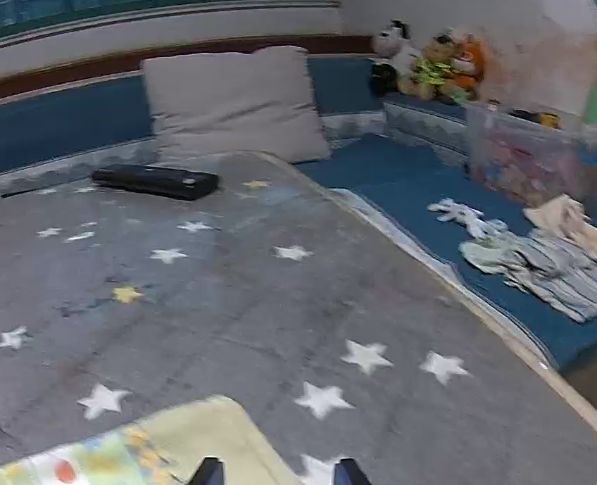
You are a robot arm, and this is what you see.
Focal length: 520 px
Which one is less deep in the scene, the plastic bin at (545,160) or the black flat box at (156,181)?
The black flat box
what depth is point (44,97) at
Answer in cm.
About 168.4 cm
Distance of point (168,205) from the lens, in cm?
About 47.9 cm
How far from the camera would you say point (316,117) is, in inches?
About 74.8 in
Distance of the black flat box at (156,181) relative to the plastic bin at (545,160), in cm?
About 106.9 cm
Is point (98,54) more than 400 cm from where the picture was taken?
No
